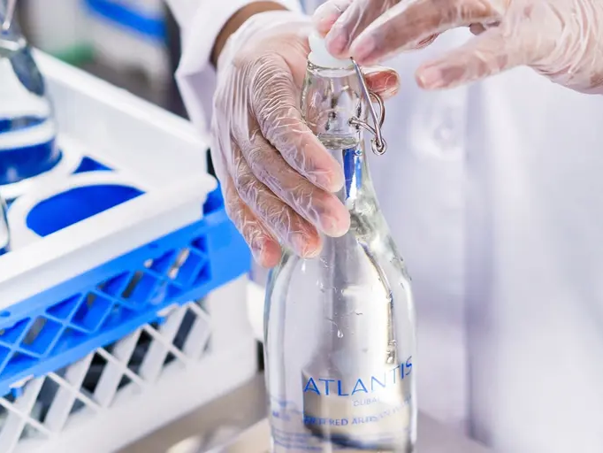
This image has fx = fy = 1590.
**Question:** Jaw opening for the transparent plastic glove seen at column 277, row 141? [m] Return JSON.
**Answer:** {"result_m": 0.114}

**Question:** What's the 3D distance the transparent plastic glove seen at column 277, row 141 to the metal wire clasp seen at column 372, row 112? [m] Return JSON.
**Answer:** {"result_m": 0.058}

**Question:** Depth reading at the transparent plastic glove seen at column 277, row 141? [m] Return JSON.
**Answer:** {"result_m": 0.890}

